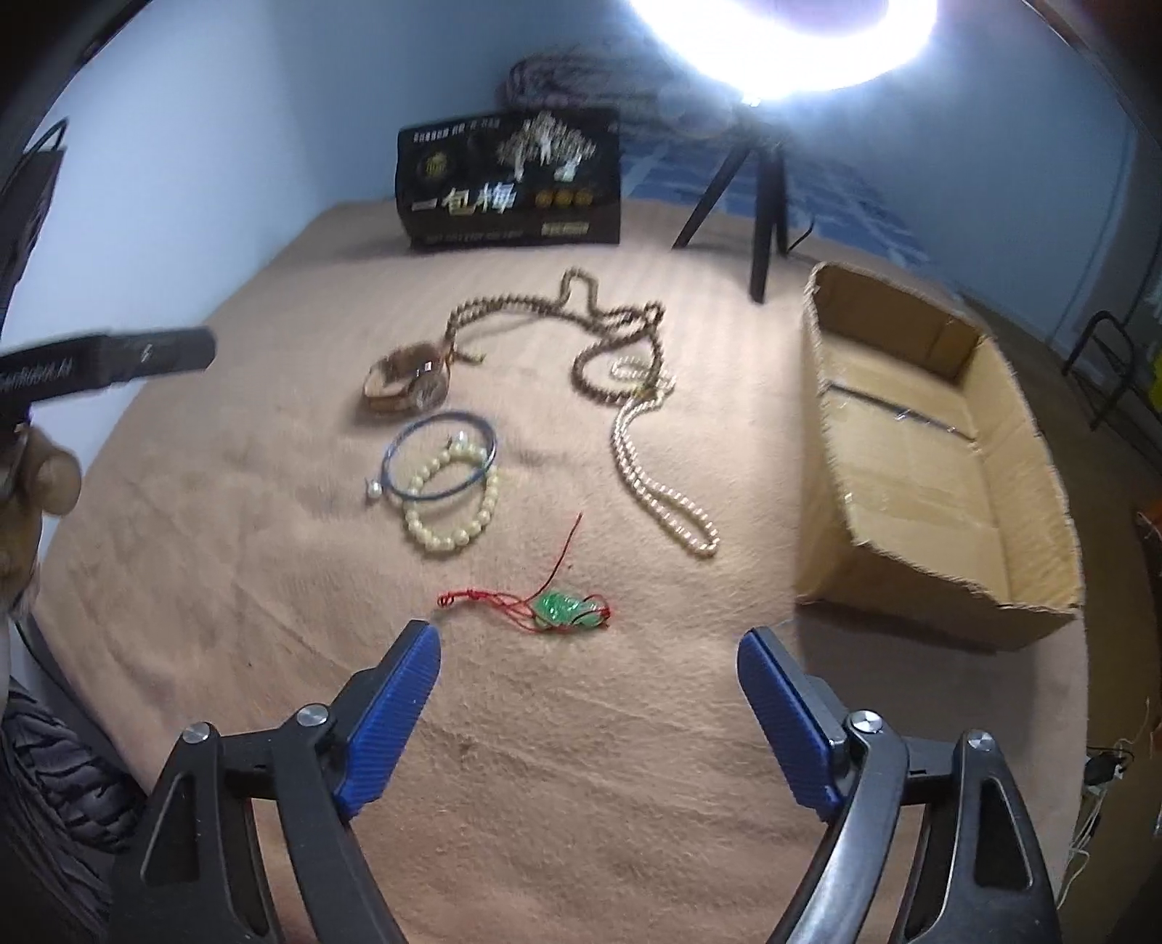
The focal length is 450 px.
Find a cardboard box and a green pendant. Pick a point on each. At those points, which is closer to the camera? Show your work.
Cardboard box: at (934, 496), depth ≈ 22.2 cm
Green pendant: at (554, 611), depth ≈ 19.9 cm
Compare the depths: 19.9 < 22.2
Answer: green pendant
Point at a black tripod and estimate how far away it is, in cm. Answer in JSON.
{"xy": [772, 168], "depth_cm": 28.7}
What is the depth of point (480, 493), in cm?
23.7
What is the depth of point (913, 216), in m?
1.05
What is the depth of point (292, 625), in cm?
19.5
